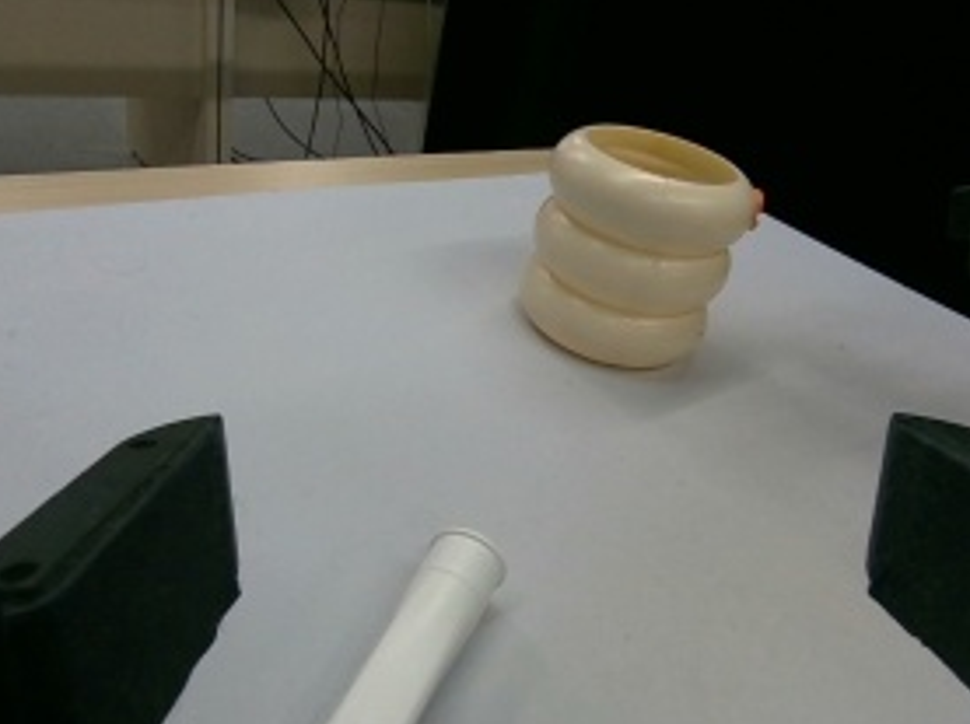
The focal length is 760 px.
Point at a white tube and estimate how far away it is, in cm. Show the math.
Location: (407, 669)
Endpoints: (370, 660), (431, 695)
Size in the image = sqrt((431 - 370)**2 + (695 - 660)**2) = 70 px
Real size ~ 1.9 cm
Depth = focal length * real size / size in the image = 760 * 1.9 / 70 = 20.6 cm
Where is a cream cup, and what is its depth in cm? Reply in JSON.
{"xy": [635, 243], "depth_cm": 35.6}
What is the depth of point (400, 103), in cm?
206.8
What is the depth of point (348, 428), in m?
0.31
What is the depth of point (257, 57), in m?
1.73
